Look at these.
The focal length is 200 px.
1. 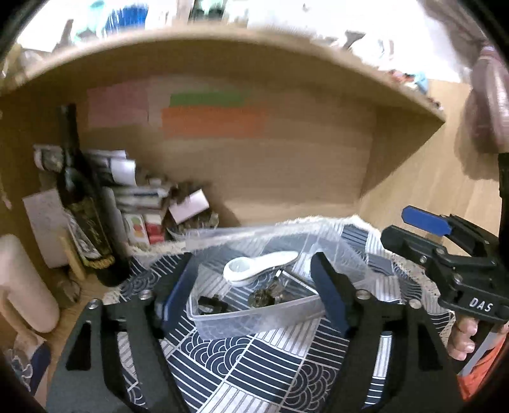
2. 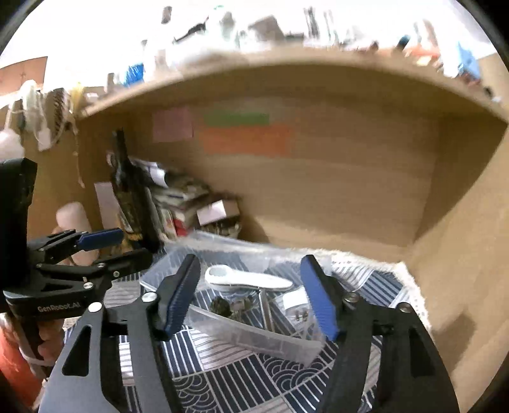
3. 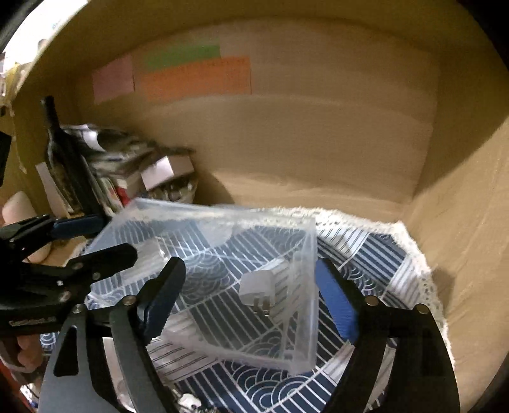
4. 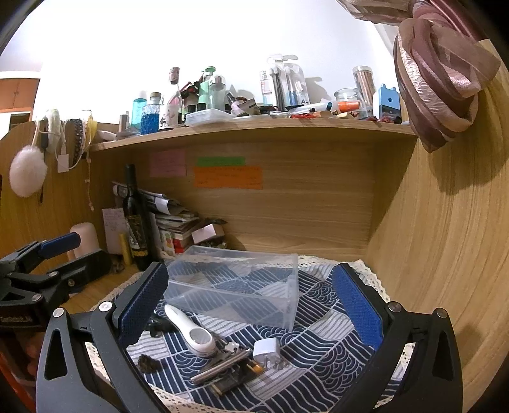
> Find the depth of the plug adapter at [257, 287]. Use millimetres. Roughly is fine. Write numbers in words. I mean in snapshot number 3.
One hundred ninety-four millimetres
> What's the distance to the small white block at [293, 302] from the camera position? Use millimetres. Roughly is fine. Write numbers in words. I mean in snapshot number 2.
Two hundred fifty-eight millimetres
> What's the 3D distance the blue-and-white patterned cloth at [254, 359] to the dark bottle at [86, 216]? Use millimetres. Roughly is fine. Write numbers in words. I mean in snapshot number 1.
Two hundred eighty-six millimetres
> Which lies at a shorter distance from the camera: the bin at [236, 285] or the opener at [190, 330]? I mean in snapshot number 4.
The opener
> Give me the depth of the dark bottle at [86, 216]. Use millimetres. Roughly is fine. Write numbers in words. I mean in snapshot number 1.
One hundred eighty-seven millimetres
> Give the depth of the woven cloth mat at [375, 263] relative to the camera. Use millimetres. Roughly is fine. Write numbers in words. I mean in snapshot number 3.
Two hundred thirty-seven millimetres
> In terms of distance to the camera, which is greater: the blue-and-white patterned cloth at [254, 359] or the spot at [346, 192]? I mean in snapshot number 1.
The spot at [346, 192]
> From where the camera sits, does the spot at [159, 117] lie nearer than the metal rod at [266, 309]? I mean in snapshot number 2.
No
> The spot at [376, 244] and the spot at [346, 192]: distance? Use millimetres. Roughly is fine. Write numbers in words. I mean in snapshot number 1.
One hundred seventy-four millimetres
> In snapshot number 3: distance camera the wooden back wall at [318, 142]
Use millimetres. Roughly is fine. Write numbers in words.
Two hundred eighty-six millimetres
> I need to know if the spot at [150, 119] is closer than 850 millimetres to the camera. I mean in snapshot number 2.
Yes
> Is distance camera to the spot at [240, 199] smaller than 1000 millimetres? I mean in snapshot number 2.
Yes
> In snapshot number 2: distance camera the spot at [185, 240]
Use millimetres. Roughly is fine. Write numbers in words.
Four hundred twenty-five millimetres
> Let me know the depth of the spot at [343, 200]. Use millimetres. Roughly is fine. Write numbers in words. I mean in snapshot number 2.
Three hundred seventy-five millimetres
